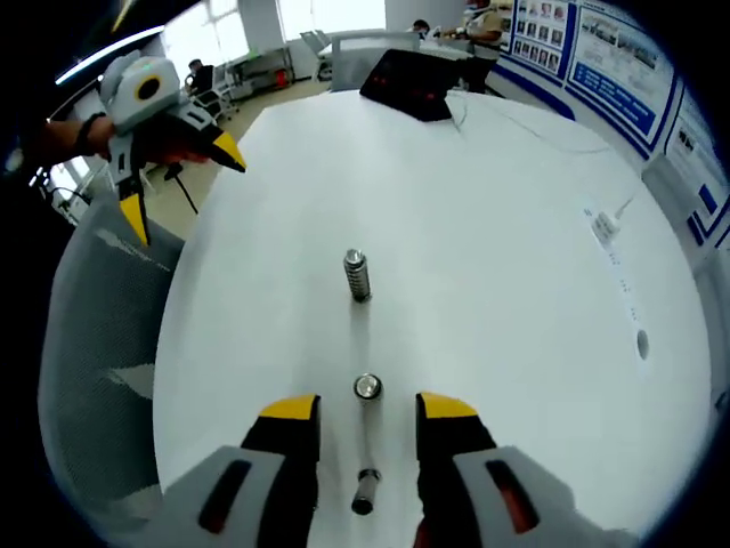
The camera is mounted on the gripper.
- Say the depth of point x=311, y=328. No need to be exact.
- 19 centimeters
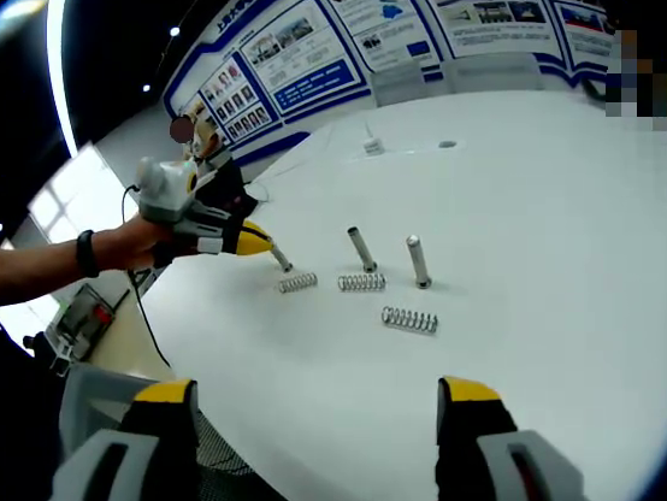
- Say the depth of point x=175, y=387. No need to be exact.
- 8 centimeters
